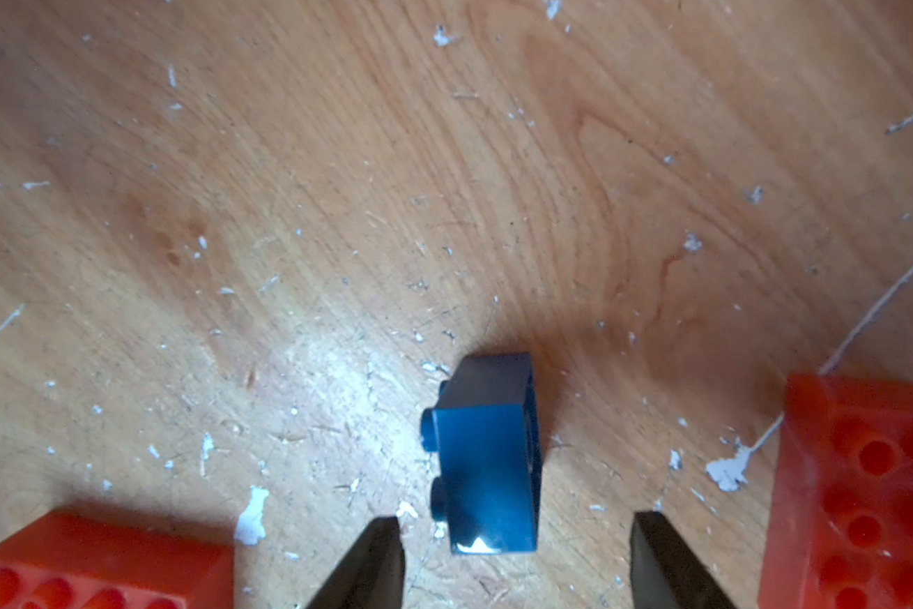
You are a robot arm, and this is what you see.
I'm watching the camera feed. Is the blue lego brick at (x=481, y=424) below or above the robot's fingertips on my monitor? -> above
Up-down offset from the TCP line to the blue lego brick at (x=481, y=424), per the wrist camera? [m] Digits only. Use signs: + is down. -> -0.018
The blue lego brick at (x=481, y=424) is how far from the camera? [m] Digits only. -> 0.097
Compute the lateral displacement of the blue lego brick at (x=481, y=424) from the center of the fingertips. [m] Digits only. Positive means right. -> -0.008
